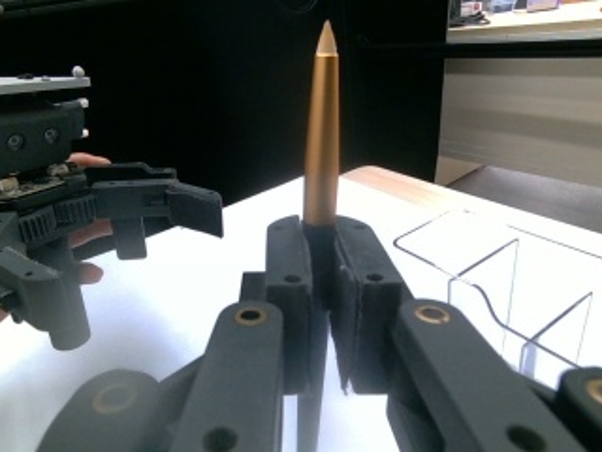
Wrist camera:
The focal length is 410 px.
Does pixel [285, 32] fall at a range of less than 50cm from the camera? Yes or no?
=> no
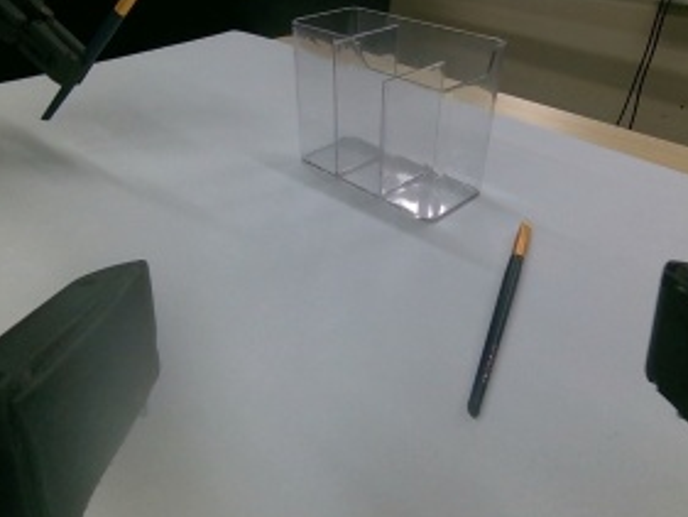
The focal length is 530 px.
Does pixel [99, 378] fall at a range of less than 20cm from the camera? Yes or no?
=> yes
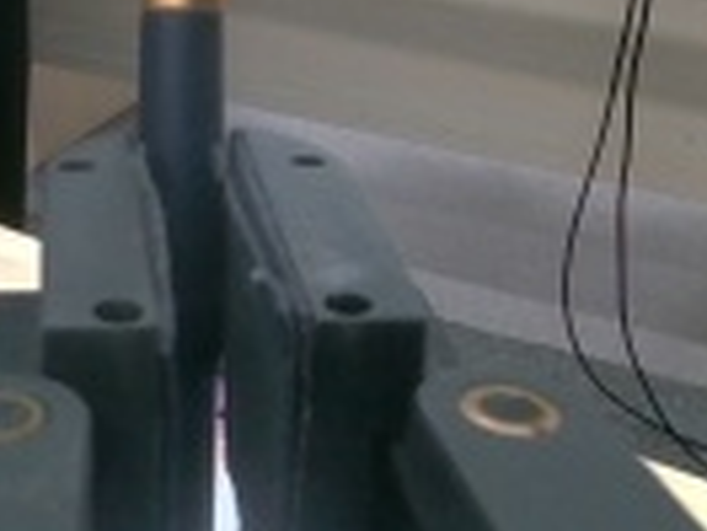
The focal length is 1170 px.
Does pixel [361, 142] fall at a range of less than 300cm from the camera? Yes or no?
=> yes
